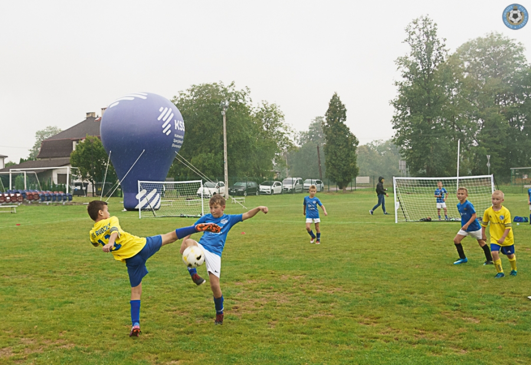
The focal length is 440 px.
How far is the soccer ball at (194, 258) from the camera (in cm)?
544.3
